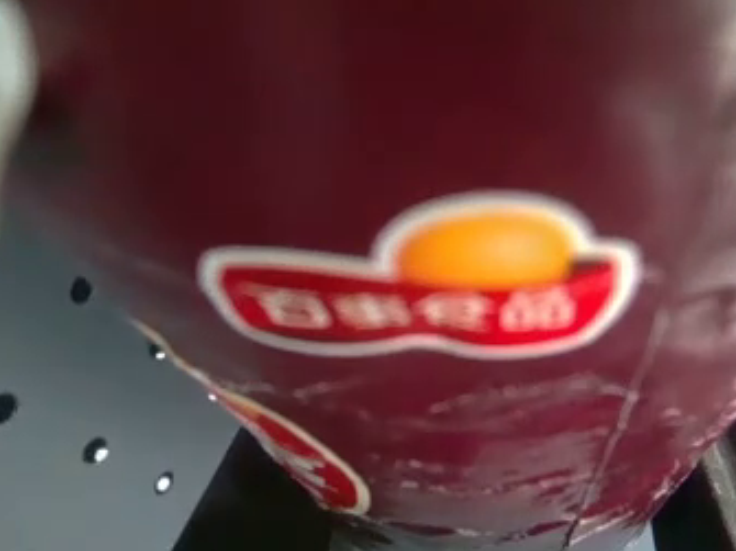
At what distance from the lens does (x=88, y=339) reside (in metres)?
0.14

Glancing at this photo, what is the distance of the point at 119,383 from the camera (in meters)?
0.15

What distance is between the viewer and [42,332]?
13.3cm

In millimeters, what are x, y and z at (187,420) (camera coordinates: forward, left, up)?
(171, 42, -34)

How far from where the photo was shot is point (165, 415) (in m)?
0.16

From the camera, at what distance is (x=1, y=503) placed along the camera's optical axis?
13.3 cm

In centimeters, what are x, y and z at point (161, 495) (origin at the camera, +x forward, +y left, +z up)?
(16.9, 4.8, -5.1)

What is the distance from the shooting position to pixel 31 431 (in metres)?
0.14

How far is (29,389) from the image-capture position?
133mm

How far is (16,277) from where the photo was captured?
4.95 inches

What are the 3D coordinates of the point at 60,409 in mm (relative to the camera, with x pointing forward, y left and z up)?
(139, 57, -25)

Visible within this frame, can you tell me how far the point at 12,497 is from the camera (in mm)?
135
